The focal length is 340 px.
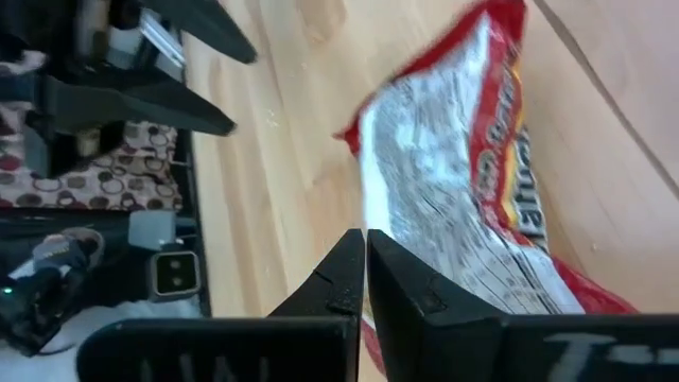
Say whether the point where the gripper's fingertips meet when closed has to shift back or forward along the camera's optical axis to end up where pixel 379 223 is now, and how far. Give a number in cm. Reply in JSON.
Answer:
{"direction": "forward", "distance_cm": 3.1}

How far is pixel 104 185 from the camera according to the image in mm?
2192

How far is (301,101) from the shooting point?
0.881 ft

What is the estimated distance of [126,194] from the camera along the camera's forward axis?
2.266 m

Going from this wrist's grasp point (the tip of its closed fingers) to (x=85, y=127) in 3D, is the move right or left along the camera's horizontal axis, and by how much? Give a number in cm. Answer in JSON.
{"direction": "left", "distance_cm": 13.4}

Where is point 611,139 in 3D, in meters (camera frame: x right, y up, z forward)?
(0.098, 0.018, 0.123)

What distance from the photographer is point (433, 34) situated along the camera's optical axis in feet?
0.602

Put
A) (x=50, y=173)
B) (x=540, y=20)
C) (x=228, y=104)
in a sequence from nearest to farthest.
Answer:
(x=540, y=20) < (x=50, y=173) < (x=228, y=104)

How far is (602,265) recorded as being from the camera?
121 millimetres

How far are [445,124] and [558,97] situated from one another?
0.162ft

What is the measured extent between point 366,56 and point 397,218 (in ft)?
0.418

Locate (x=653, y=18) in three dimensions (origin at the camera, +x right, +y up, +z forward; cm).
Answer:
(10.8, 5.9, 11.8)

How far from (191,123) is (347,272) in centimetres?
12.6

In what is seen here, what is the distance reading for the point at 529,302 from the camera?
11.3 cm

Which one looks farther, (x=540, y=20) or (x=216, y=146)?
(x=216, y=146)

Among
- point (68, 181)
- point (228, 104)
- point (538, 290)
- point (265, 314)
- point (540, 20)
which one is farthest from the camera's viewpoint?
point (68, 181)

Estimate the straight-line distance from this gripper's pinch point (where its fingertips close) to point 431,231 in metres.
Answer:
0.031

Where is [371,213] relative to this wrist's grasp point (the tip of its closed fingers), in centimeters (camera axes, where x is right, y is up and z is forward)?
(0.3, 0.9, 3.3)

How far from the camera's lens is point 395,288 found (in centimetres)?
7.5

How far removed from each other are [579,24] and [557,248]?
3.45 inches

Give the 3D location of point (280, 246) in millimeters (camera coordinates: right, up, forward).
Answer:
(-46, -44, 272)

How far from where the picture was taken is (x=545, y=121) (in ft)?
0.457

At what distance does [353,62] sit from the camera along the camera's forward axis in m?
0.228

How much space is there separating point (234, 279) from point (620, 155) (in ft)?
0.977

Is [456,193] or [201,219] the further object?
[201,219]

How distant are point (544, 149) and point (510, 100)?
3.2 centimetres

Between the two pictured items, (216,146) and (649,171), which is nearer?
(649,171)
